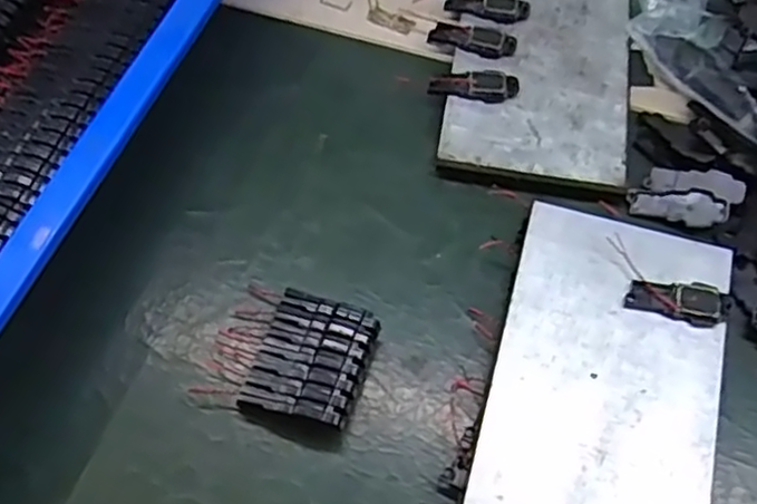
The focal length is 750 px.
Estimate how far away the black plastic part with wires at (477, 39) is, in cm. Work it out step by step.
Opposite edges: (429, 31), (516, 49)
Physical size ~ 4.1 cm
Size in pixels = sqrt((516 - 429)**2 + (49 - 31)**2) = 89 px
Distance = focal length * physical size / size in pixels = 750 * 4.1 / 89 = 34.6 cm
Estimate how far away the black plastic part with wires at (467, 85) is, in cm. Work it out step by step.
Opposite edges: (429, 82), (519, 89)
Physical size ~ 4.0 cm
Size in pixels = sqrt((519 - 429)**2 + (89 - 82)**2) = 90 px
Distance = focal length * physical size / size in pixels = 750 * 4.0 / 90 = 33.3 cm
